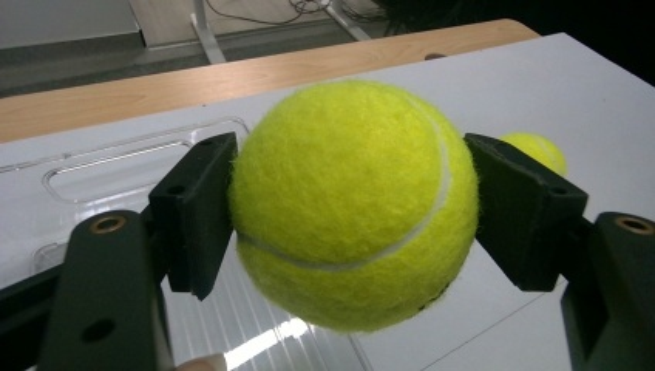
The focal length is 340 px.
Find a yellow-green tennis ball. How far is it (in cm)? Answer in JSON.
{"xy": [352, 187], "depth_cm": 7.5}
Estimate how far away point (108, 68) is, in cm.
145.3
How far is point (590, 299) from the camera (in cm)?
6.8
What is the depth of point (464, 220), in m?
0.082
